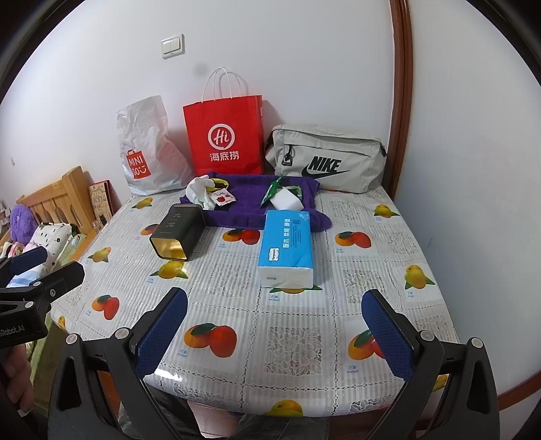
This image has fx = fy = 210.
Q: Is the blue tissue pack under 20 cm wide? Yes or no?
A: yes
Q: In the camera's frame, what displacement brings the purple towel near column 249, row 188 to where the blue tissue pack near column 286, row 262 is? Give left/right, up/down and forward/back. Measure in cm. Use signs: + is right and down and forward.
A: 9.6, 17.4, -29.8
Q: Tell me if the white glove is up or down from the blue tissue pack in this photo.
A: up
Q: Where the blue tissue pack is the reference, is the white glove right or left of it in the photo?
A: left
